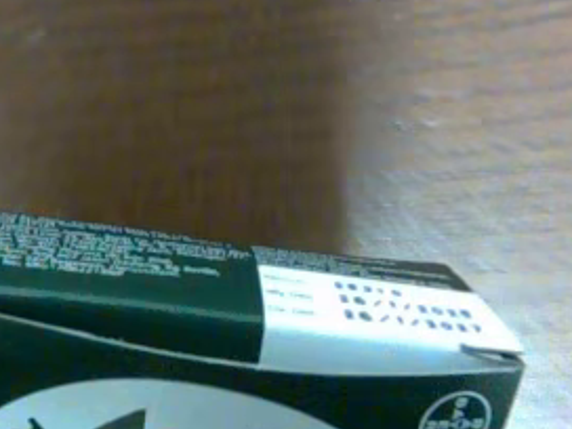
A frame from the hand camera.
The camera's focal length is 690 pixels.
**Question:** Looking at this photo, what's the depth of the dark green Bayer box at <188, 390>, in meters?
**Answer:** approx. 0.068 m

